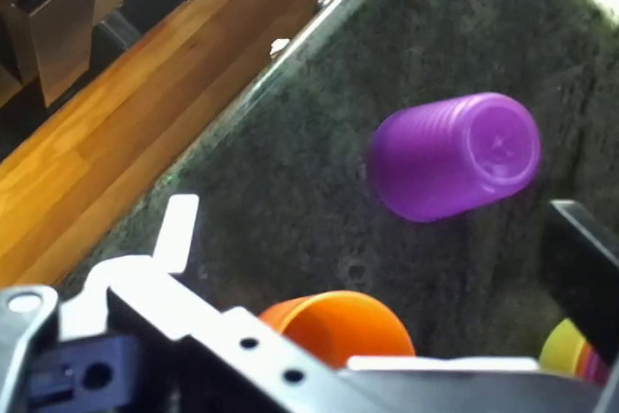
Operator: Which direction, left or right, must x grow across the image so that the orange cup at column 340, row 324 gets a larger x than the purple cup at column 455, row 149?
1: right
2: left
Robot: 2
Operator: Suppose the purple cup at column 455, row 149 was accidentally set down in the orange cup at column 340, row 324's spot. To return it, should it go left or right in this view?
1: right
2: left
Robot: 1
